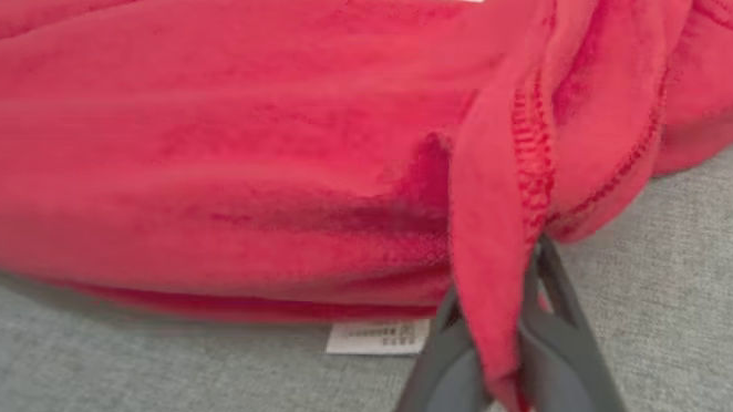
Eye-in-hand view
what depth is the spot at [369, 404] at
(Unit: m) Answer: roughly 0.130 m
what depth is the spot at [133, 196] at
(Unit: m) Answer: roughly 0.142 m
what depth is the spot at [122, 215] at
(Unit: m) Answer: roughly 0.143 m
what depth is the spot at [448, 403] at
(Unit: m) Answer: roughly 0.067 m
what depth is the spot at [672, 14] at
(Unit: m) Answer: roughly 0.149 m
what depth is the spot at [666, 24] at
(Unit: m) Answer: roughly 0.147 m
